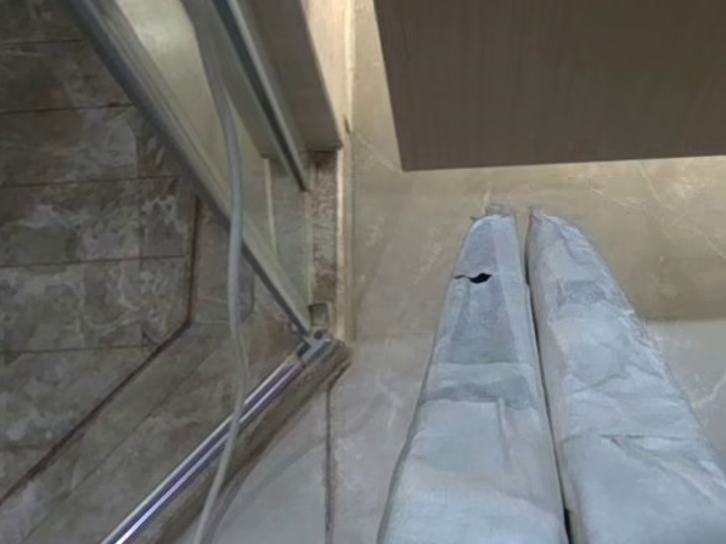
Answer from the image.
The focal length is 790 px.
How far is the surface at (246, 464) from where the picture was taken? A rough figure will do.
65cm.
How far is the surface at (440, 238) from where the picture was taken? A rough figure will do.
72cm.
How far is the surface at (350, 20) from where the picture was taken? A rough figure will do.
80cm.
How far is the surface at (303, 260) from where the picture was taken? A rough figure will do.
68cm.
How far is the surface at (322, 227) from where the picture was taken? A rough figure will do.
70cm.
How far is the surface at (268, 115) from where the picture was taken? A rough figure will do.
59cm.
